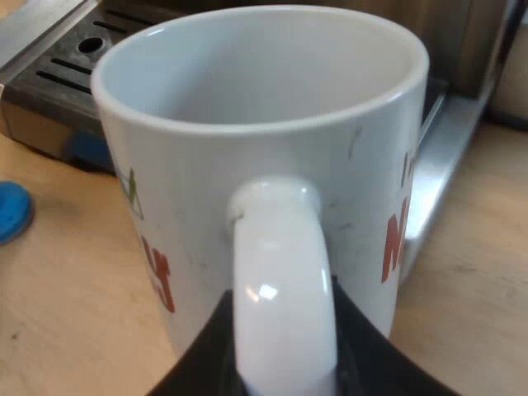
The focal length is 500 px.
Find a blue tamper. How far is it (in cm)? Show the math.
Position in the image: (10, 210)
Edges: (16, 183), (16, 237)
Size in the image = 237 - 183 = 54 px
Actual size ≈ 3.9 cm
Depth = focal length · actual size / size in the image = 500 · 3.9 / 54 = 36.1 cm
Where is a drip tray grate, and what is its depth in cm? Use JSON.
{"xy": [74, 62], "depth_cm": 36.7}
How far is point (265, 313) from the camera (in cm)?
8.0
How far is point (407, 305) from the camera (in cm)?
29.6
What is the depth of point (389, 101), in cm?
10.9
